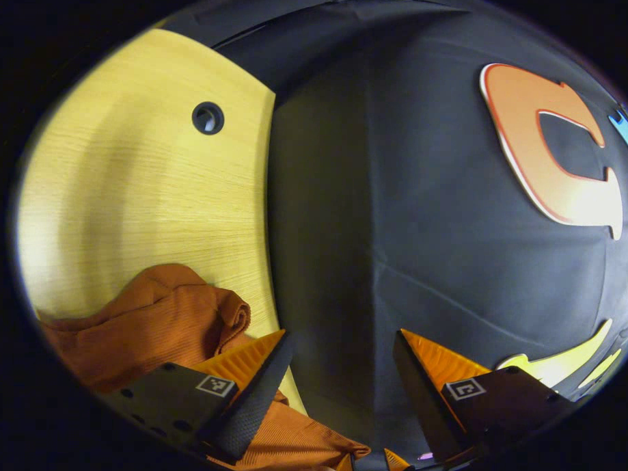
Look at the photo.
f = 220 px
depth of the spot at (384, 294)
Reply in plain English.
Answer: It's about 22.8 centimetres away.
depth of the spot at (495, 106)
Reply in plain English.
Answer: It's about 14.3 centimetres away.
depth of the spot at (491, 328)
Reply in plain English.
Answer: It's about 16.7 centimetres away.
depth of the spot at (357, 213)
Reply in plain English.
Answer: It's about 23.6 centimetres away.
